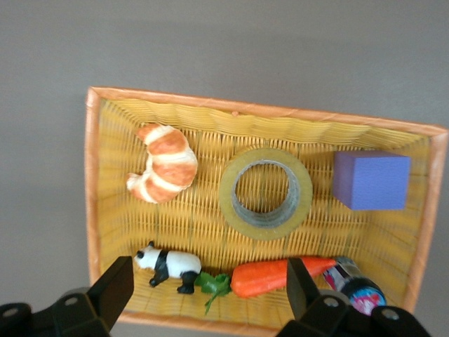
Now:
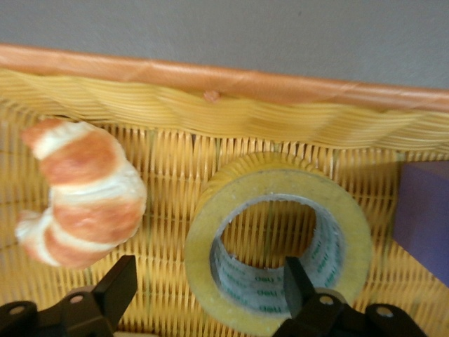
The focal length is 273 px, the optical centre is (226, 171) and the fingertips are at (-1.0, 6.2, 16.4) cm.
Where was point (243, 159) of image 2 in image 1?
[248, 147]
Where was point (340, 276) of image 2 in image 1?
[297, 204]
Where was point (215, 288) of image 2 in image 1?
[233, 210]
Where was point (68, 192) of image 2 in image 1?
[164, 158]
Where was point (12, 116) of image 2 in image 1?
[130, 123]
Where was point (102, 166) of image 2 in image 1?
[179, 146]
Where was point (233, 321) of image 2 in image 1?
[242, 229]
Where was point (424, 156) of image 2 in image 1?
[347, 148]
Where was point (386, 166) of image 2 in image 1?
[326, 153]
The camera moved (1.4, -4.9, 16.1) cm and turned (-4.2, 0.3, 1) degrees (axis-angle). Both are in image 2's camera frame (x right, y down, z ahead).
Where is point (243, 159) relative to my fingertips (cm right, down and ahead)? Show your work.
In image 1: (248, 147)
Lens distortion: small
Without the rotation = (248, 147) rotated by (4.2, -0.3, -1) degrees = (246, 126)
Disparity in y = 126 − 159 = -33 px
Pixels from centre = 126 − 171 = -45 px
Depth = (focal length × move down − pixels from centre × move ahead) / disparity = (273 × (-4.9) − (-45) × 16.1) / (-33) = (-1337.7 − (-724.5)) / (-33) = -613.2 / (-33) = 18.6 cm
Right of the camera = (x − centre x) × depth / focal length = (243 − 226) × 18.6 / 273 = 1.2 cm
Down from the camera = (y − centre y) × depth / focal length = (159 − 171) × 18.6 / 273 = -0.8 cm
Offset = (right, down, depth) − fingertips = (1.2, -0.8, 18.6) − (-1.0, 6.2, 16.4) = (2.2, -7.0, 2.2) cm
Between the fingers? no
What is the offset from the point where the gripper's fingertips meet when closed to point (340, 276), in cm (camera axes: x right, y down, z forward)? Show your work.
In image 1: (297, 204)
Lens distortion: small
Without the rotation = (297, 204) rotated by (4.2, -0.3, -1) degrees = (295, 183)
Disparity in y = 183 − 276 = -93 px
Pixels from centre = 183 − 171 = 12 px
Depth = (focal length × move down − pixels from centre × move ahead) / disparity = (273 × (-4.9) − 12 × 16.1) / (-93) = (-1337.7 − 193.2) / (-93) = -1530.9 / (-93) = 16.5 cm
Right of the camera = (x − centre x) × depth / focal length = (340 − 226) × 16.5 / 273 = 6.9 cm
Down from the camera = (y − centre y) × depth / focal length = (276 − 171) × 16.5 / 273 = 6.3 cm
Offset = (right, down, depth) − fingertips = (6.9, 6.3, 16.5) − (-1.0, 6.2, 16.4) = (7.9, 0.1, 0.1) cm
Between the fingers? no
